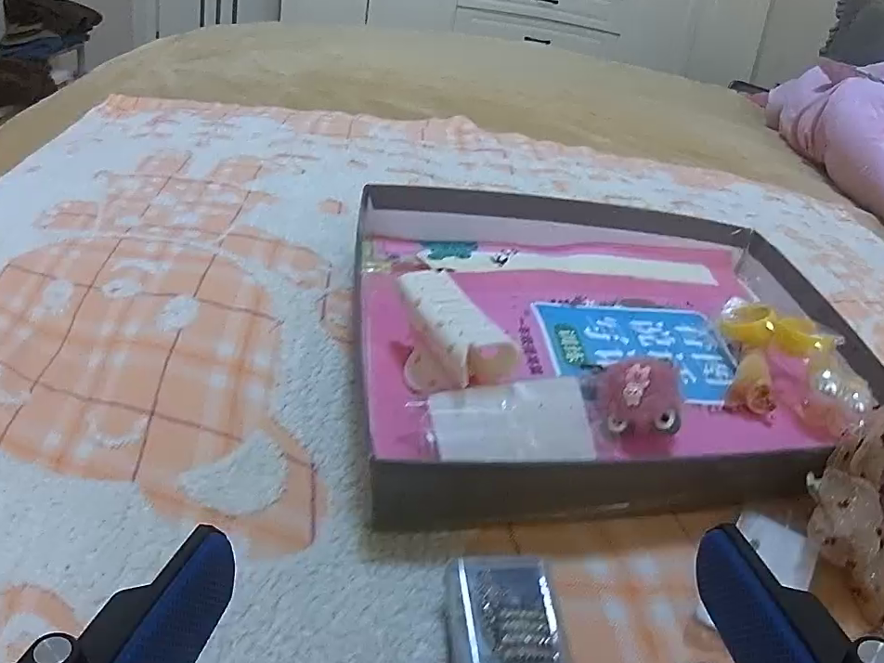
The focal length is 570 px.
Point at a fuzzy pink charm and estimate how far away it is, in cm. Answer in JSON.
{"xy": [640, 398], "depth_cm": 24.1}
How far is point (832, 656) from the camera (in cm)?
6.3
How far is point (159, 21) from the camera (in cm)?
240.9
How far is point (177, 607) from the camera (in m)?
0.08
